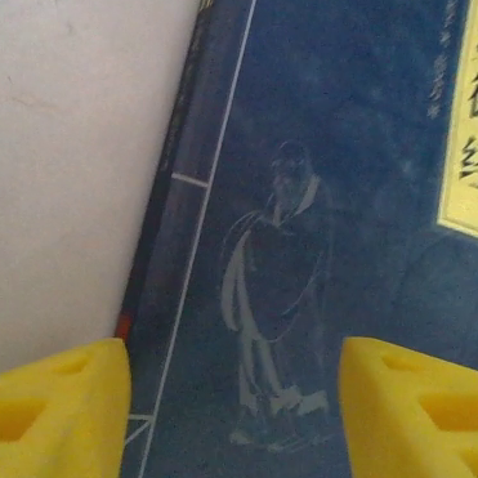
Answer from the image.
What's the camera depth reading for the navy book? The depth is 5 inches.
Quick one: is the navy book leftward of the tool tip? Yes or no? No.
